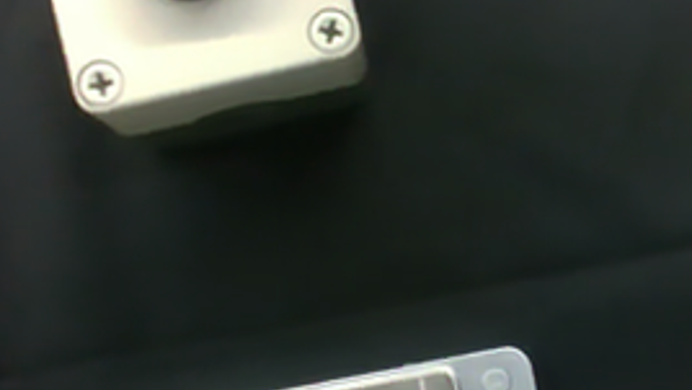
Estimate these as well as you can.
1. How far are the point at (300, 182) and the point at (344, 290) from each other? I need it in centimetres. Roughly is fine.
4 cm
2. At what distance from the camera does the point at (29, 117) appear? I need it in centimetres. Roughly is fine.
39 cm
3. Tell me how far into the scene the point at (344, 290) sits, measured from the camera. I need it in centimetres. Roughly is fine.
38 cm
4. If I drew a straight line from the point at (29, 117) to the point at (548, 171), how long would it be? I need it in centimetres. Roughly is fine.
17 cm
